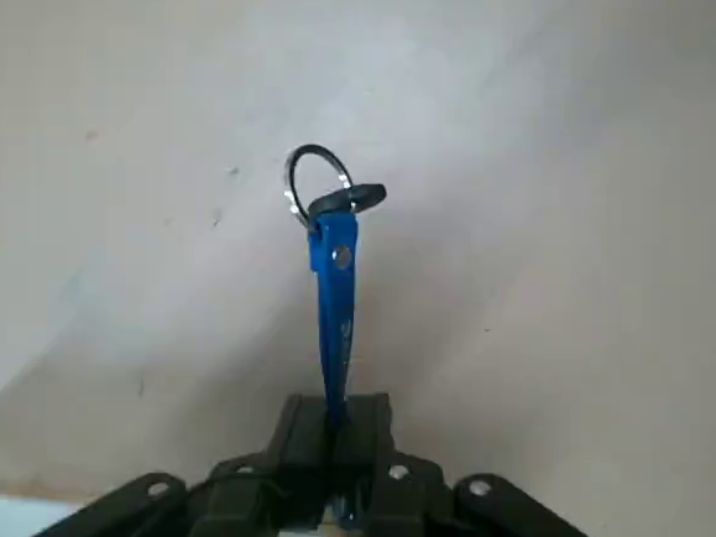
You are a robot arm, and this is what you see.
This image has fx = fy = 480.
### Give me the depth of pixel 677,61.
33.1 centimetres

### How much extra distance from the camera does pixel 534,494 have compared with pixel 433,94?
6.1 centimetres

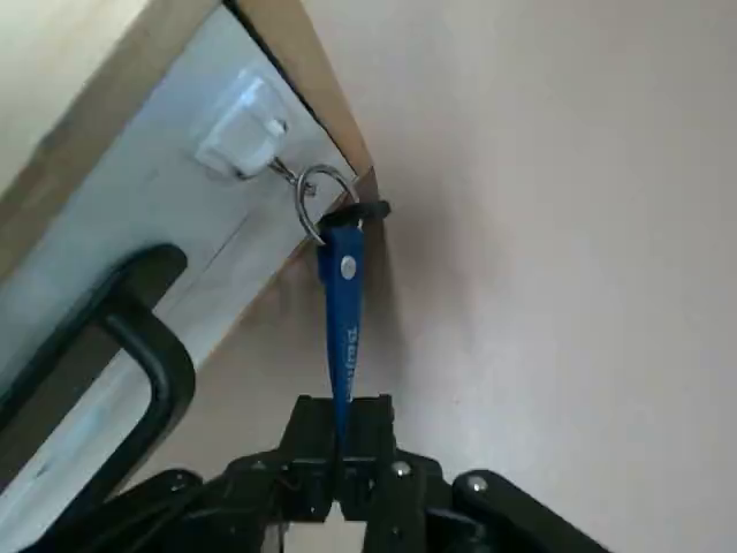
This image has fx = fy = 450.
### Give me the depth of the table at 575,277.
26.2 centimetres

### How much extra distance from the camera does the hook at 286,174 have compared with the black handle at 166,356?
2.8 centimetres

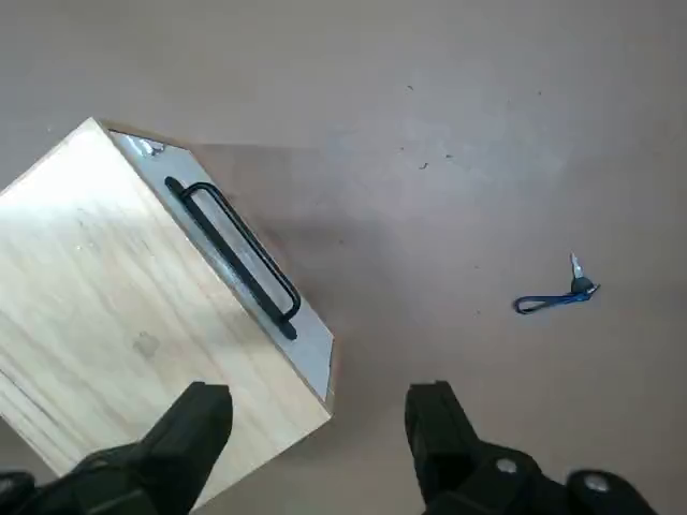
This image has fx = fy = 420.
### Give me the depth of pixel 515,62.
53.1 centimetres

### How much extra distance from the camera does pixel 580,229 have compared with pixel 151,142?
13.4 centimetres

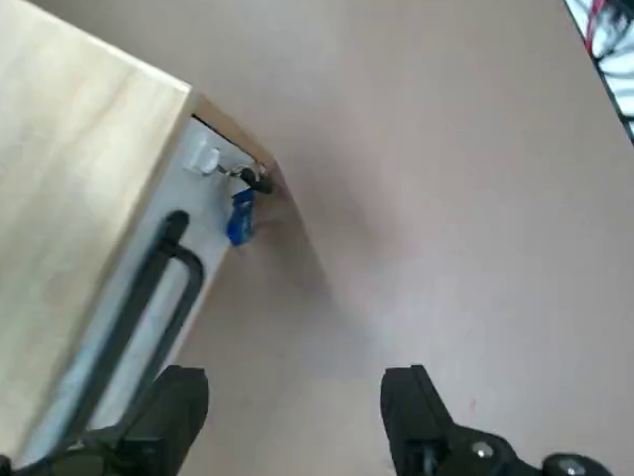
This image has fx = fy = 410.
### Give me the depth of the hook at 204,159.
25.3 centimetres

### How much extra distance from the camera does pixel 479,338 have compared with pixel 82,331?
17.0 centimetres

